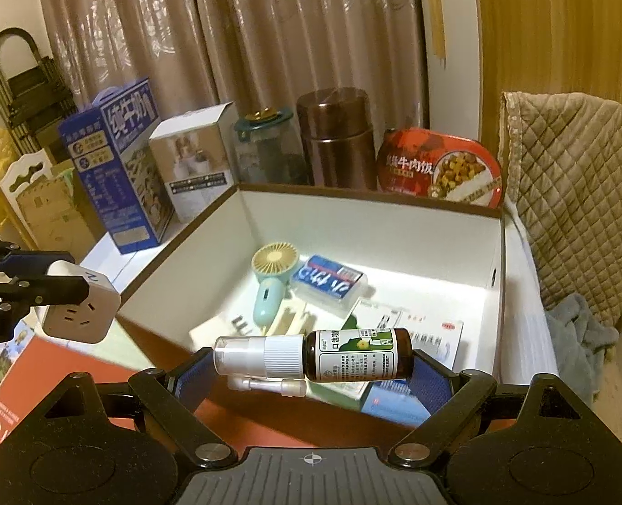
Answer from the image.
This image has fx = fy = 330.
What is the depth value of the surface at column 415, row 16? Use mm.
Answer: 998
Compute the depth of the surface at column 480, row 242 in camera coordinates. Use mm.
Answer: 342
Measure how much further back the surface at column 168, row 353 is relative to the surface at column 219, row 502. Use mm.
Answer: 229
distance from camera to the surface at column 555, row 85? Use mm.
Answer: 416
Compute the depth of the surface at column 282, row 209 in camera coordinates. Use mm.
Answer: 442
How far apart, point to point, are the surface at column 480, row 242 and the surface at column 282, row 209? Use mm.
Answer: 248
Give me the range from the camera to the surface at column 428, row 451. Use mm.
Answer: 56
